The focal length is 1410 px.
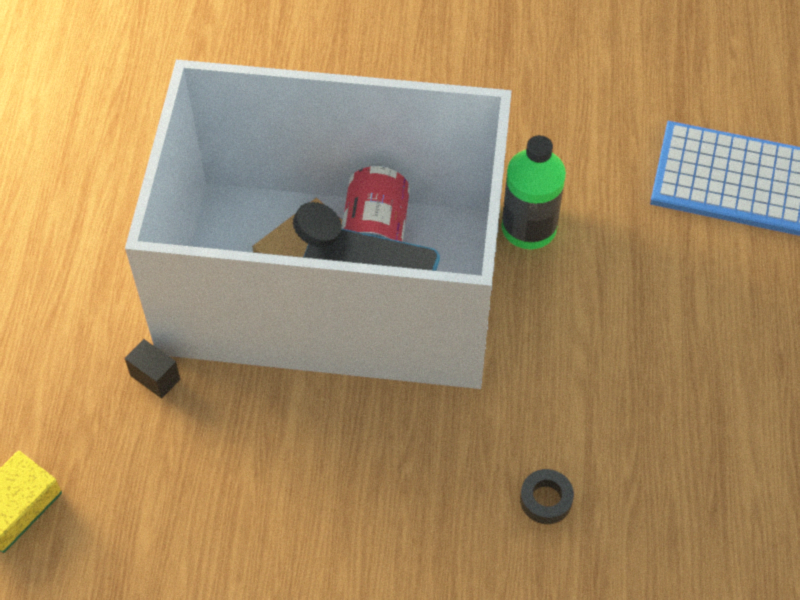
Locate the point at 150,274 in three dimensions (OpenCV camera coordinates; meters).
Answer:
(-0.265, -0.027, 1.500)

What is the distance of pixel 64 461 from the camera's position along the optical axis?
157.6 cm

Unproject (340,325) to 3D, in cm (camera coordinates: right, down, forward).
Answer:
(-6.5, 2.8, 154.2)

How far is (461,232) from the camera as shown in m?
1.737

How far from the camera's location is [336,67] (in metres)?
1.883

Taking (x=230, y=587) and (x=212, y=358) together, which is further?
(x=212, y=358)

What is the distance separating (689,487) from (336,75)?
60.3 centimetres

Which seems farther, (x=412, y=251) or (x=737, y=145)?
(x=737, y=145)

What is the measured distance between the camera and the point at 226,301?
152.8 cm

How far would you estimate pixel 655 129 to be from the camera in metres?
1.826

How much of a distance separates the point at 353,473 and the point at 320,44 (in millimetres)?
636

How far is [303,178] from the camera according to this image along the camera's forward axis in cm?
174.4

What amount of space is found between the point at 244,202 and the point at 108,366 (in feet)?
0.898

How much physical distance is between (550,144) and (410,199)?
8.65 inches

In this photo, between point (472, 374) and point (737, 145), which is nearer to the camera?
point (472, 374)

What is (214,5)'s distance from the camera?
1.943 m

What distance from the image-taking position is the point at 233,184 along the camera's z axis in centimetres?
177.2

